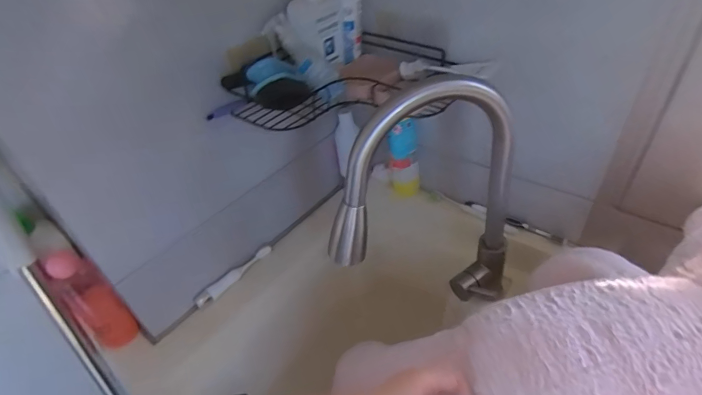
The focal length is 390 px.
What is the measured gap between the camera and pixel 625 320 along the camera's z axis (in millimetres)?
358

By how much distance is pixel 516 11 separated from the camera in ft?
1.651

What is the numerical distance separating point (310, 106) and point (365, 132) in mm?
202

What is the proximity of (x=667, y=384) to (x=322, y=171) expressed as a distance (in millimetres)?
673

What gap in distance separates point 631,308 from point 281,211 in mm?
618

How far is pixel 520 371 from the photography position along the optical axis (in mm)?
350

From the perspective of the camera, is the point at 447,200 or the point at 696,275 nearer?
the point at 696,275

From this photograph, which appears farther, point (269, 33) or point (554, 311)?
point (269, 33)

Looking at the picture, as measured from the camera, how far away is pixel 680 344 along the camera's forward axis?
1.080ft

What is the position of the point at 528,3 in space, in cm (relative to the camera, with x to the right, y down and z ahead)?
(22.4, -24.5, 49.1)

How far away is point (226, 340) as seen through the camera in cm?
73.1

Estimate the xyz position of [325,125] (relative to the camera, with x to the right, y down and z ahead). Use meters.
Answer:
(-0.053, -0.148, 0.805)

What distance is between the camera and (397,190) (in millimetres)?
834

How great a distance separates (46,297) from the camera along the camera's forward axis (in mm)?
562

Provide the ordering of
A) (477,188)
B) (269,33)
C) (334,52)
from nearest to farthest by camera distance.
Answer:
(269,33) < (334,52) < (477,188)

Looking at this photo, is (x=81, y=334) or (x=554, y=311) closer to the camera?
(x=554, y=311)

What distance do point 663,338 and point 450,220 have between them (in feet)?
1.540

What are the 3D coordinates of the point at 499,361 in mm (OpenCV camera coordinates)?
(141, 156, 368)

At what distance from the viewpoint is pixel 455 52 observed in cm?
61.2

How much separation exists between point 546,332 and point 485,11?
16.36 inches

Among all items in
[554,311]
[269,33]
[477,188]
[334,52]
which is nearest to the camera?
[554,311]

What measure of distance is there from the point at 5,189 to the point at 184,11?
0.376 metres

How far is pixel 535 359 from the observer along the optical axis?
34.9 cm
